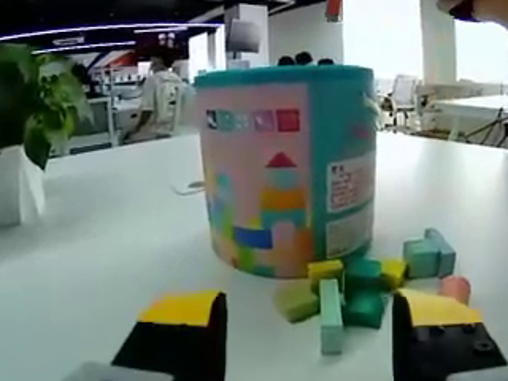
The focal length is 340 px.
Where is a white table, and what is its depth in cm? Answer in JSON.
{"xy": [57, 288], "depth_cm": 26.6}
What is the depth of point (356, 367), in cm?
20.0
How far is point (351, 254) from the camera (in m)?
0.34
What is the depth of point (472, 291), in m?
0.27
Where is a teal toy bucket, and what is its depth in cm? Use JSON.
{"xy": [286, 170], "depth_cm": 29.4}
